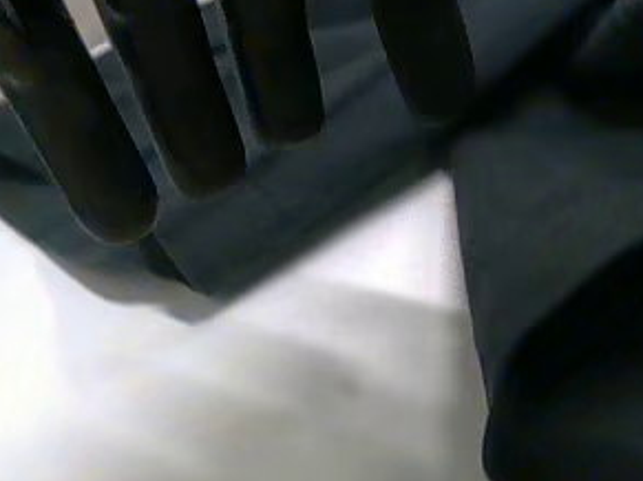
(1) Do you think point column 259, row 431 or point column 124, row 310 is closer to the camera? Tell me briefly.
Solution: Point column 259, row 431, I think.
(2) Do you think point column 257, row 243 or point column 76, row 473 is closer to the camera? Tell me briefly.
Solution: Point column 76, row 473, I think.
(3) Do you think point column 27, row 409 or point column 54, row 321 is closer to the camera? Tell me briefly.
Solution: Point column 27, row 409, I think.
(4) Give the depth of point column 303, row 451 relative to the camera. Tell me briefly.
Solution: Close to 7.2 in.
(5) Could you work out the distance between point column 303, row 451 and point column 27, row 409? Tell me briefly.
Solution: Approximately 3.6 in.
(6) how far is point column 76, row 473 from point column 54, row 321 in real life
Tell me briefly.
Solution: About 3.3 in, straight-line.
